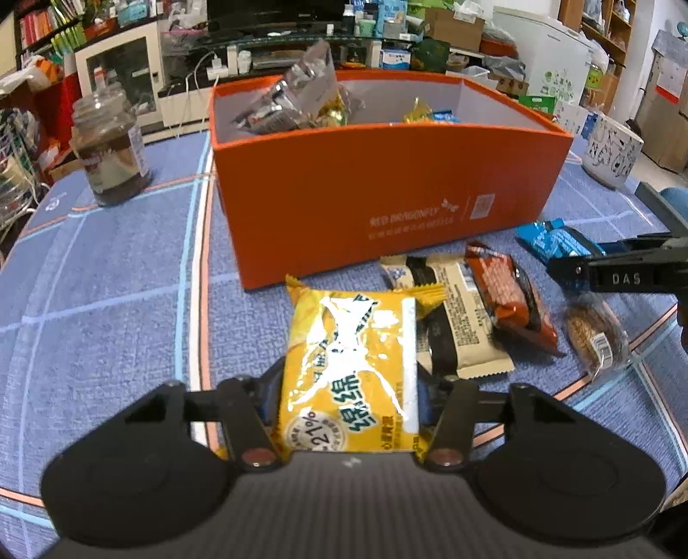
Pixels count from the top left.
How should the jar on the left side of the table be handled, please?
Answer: Grip firmly and keep upright
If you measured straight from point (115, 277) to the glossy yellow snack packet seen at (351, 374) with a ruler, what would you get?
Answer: 22.0 centimetres.
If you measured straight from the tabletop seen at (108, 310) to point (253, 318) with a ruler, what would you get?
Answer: 12.1 centimetres.
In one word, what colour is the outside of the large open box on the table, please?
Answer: Orange
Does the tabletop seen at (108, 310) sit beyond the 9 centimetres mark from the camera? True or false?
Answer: True.
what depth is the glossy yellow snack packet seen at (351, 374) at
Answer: 11.7 centimetres.
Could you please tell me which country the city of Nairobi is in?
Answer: Kenya
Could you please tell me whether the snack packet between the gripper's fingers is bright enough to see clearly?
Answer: Yes, it's well lit
